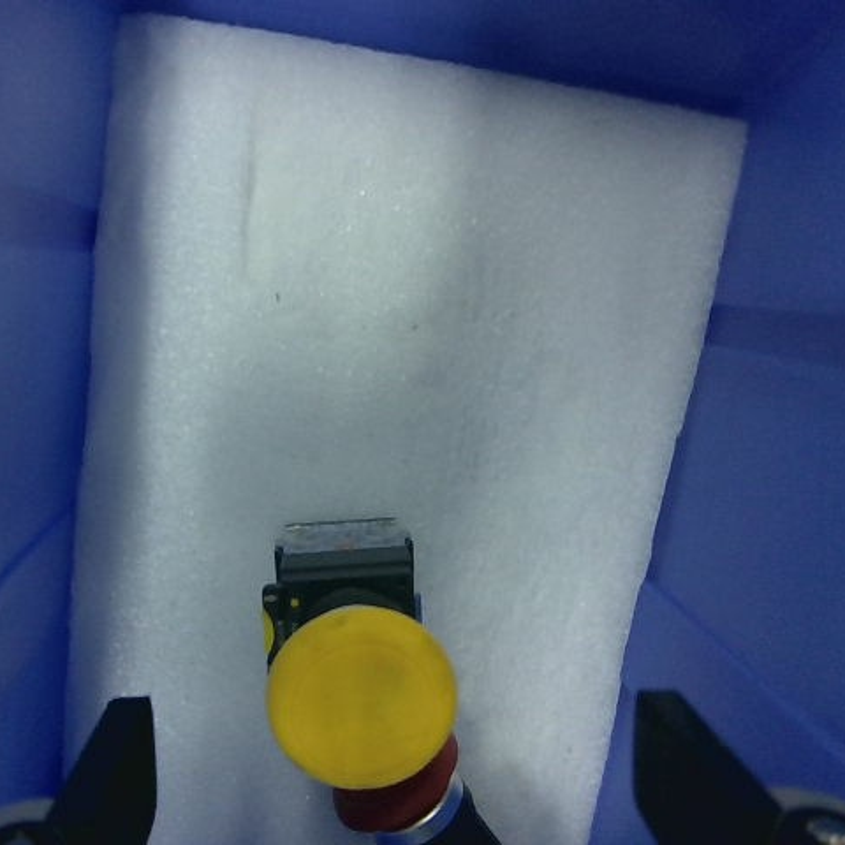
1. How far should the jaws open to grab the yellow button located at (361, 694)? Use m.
0.038 meters
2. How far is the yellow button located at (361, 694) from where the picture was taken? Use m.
0.161 meters
